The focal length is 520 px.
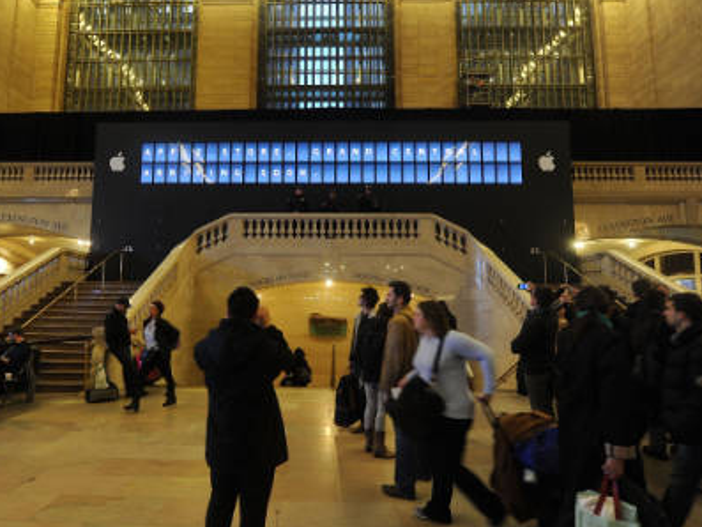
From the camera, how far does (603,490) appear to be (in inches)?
99.7

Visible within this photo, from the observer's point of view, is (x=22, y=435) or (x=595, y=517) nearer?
(x=595, y=517)

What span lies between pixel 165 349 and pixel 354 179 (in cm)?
943

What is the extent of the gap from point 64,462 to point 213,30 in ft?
76.6

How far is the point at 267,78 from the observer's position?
2456 cm

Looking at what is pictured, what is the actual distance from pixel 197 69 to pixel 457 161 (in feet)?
47.9

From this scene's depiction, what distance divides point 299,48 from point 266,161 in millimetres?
11841

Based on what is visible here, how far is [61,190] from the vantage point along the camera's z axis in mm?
15883

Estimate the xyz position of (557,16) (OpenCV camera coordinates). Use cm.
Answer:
(982, -1186, 2559)

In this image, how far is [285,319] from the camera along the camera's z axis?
54.9 ft

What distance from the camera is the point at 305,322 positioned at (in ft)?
55.1

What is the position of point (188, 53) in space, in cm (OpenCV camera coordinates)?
(-798, -1023, 2436)

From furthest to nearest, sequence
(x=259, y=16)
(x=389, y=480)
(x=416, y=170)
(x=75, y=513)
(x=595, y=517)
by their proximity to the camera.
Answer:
(x=259, y=16)
(x=416, y=170)
(x=389, y=480)
(x=75, y=513)
(x=595, y=517)

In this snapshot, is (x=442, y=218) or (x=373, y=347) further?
(x=442, y=218)

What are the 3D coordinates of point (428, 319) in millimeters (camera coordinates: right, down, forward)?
(489, 358, 3398)

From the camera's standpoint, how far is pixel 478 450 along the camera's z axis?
537 cm

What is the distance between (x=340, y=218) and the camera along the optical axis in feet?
43.9

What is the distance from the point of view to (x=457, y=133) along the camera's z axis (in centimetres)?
1571

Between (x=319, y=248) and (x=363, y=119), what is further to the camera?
(x=363, y=119)

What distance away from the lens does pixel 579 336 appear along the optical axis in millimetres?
3016

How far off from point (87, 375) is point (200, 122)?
9.46 metres

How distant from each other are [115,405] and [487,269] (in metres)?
8.10

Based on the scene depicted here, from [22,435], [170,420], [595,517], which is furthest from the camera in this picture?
[170,420]
